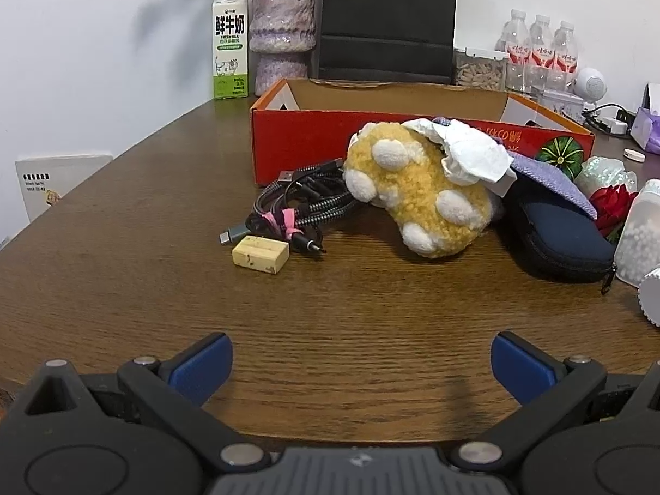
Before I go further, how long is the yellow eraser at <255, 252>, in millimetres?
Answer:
36 mm
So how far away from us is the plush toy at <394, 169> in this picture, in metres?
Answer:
0.247 m
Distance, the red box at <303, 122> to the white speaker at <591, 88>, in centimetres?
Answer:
76.6 cm
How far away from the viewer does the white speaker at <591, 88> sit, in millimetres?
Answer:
777 mm
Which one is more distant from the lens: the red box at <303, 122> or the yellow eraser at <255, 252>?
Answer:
the red box
